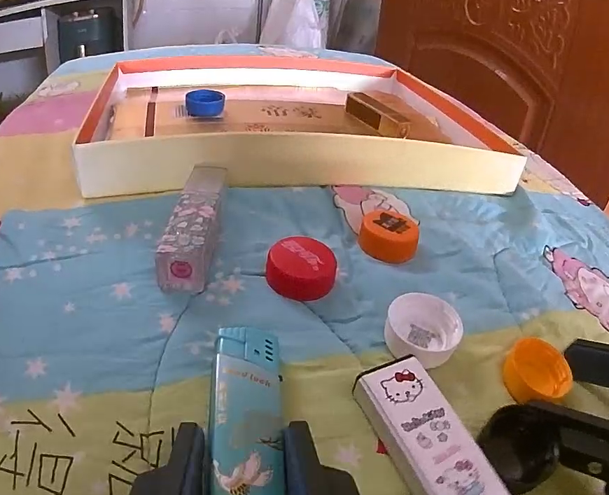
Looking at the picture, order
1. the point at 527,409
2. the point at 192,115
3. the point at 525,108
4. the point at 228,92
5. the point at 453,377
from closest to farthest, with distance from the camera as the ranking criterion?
the point at 527,409 → the point at 453,377 → the point at 192,115 → the point at 228,92 → the point at 525,108

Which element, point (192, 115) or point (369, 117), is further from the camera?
point (369, 117)

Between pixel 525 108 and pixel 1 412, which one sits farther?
pixel 525 108

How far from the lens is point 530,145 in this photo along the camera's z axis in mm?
712

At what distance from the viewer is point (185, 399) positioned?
12.9 centimetres

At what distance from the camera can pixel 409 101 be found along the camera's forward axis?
435 mm

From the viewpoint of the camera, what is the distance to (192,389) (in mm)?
133

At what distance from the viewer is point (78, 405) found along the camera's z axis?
0.118 metres

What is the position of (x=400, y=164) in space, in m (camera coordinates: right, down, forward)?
(0.061, -0.053, 0.264)

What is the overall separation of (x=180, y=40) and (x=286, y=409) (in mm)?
2178

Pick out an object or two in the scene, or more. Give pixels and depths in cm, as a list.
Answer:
- white cap (423,322): 16.3 cm
- cartoon-print quilt (26,311): 14.6 cm
- white Hello Kitty box (443,458): 11.4 cm
- teal lighter (247,430): 11.2 cm
- blue cap (205,103): 30.7 cm
- small golden-brown box (378,115): 33.6 cm

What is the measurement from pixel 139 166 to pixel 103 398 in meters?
0.137

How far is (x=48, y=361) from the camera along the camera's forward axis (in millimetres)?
129

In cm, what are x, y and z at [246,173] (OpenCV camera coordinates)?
(-3.2, -4.3, 24.1)

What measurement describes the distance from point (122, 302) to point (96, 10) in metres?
1.803

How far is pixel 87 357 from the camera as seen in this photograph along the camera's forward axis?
0.134 m

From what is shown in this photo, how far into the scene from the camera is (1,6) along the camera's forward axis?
3.865 ft

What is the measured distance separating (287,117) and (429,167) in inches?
4.90
